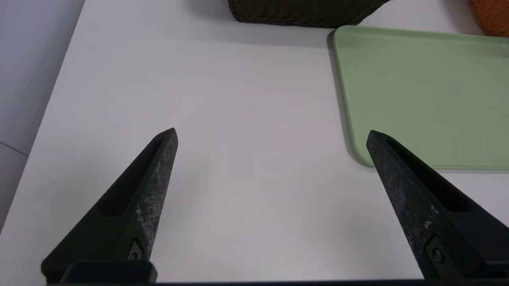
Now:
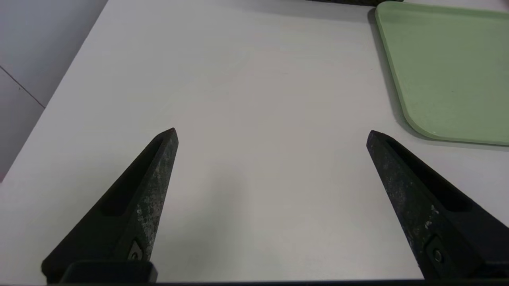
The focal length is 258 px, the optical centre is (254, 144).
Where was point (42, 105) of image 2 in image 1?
[25, 153]
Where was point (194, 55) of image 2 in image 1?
[165, 94]
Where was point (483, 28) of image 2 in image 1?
[427, 48]
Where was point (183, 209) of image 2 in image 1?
[167, 248]
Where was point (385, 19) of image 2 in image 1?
[341, 44]
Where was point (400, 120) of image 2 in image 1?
[350, 149]
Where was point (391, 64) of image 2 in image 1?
[344, 94]
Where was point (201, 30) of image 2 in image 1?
[170, 66]
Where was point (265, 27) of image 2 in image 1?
[231, 58]
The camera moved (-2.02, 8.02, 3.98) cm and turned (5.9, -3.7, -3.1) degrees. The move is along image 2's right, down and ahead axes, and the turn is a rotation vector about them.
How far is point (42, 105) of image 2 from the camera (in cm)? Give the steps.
In image 1: (25, 153)
Lens distortion: small
Corrected for the turn = (25, 153) rotated by (-5.9, 3.7, 3.1) degrees = (51, 167)
Parallax in y = 167 - 105 = 62 px
Pixels from centre = 167 - 144 = 23 px
Depth = (focal length * move down - pixels from centre * move ahead) / parallax = (258 * 8.02 - 23 * 3.98) / 62 = (2069.16 - 91.54) / 62 = 1977.62 / 62 = 31.9 cm
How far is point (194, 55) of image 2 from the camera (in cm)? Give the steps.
In image 1: (165, 94)
Lens distortion: small
Corrected for the turn = (165, 94) rotated by (-5.9, 3.7, 3.1) degrees = (186, 118)
Parallax in y = 118 - 55 = 63 px
Pixels from centre = 118 - 144 = -26 px
Depth = (focal length * move down - pixels from centre * move ahead) / parallax = (258 * 8.02 - (-26) * 3.98) / 63 = (2069.16 - (-103.48)) / 63 = 2172.64 / 63 = 34.5 cm
